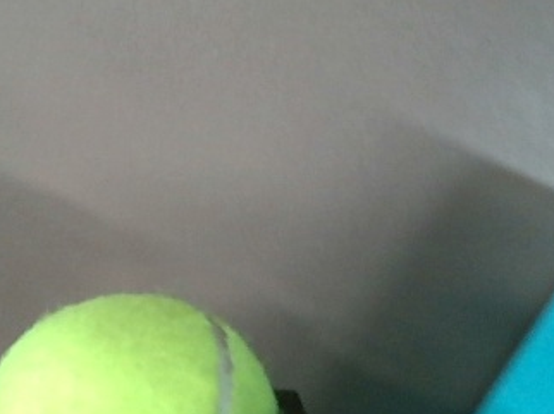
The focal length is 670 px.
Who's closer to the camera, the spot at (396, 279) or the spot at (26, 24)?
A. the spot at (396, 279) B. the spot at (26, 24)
B
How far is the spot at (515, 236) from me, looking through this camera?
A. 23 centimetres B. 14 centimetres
A
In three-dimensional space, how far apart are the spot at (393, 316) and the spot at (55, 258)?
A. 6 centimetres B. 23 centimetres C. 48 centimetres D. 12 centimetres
D
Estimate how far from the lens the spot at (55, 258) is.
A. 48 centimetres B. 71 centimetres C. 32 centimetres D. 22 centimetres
D
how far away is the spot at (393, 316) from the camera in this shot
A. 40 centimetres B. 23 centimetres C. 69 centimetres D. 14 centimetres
B
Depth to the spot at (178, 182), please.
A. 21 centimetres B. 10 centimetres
A
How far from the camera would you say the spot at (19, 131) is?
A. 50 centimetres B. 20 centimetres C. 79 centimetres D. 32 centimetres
B
